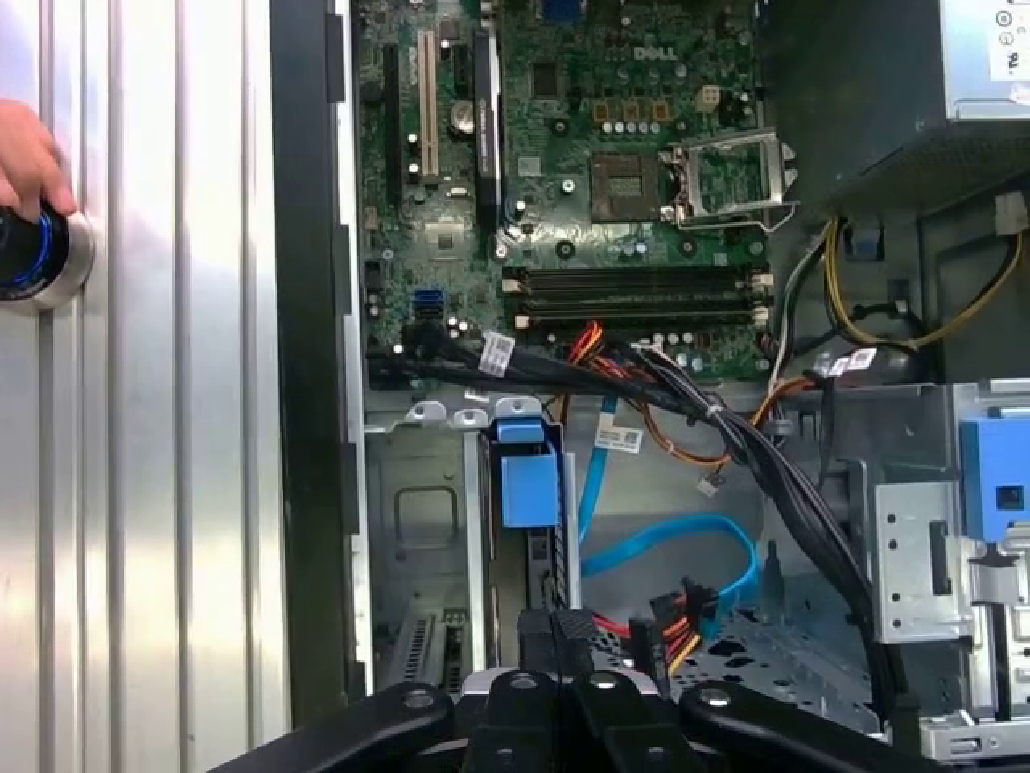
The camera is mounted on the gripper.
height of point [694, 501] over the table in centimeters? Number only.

0

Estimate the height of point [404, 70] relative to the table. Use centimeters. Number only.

2

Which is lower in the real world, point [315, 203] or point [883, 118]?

point [883, 118]

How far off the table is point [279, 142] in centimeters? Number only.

18

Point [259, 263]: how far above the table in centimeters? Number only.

0

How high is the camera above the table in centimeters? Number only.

39

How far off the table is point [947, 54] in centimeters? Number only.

15

